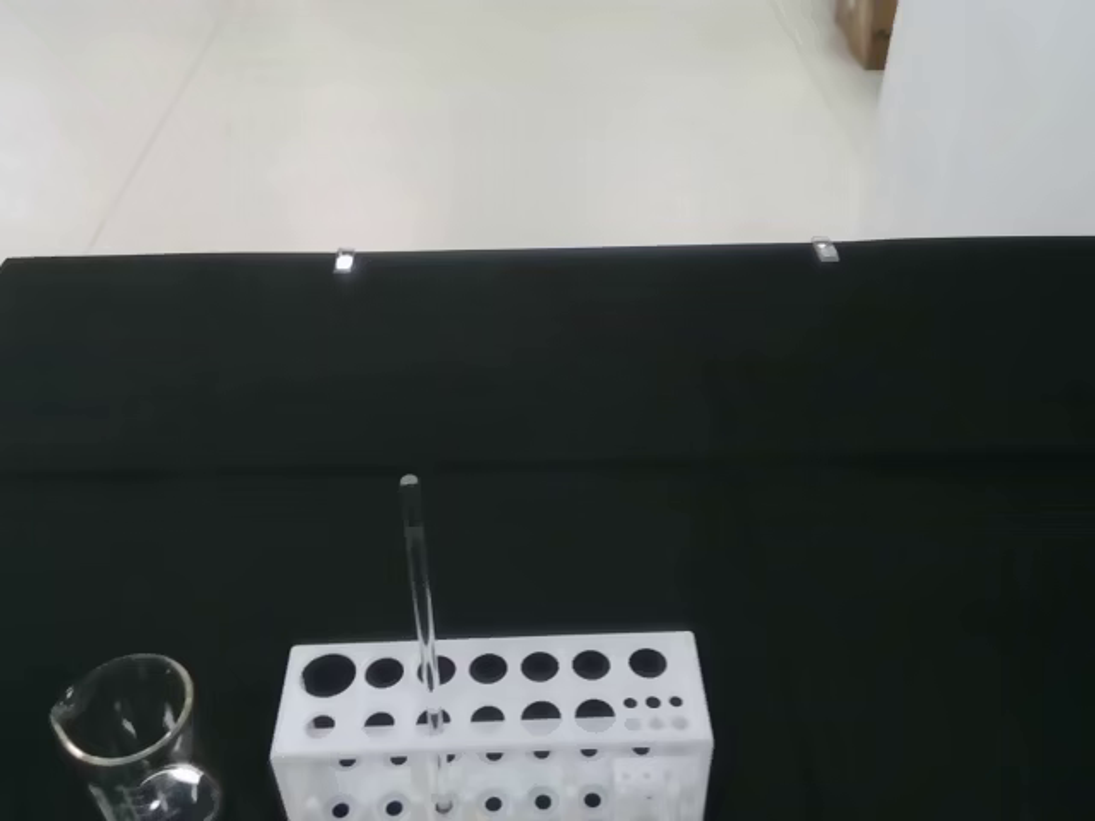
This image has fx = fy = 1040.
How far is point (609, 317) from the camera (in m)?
1.004
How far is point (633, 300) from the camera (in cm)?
102.8
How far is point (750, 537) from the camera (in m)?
0.777
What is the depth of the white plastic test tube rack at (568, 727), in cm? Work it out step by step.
True size ≈ 22.4 cm
Opposite edges: (278, 726), (709, 726)
Size in the image = 709 - 278 = 431 px
Depth = focal length × true size / size in the image = 1040 × 22.4 / 431 = 54.1 cm
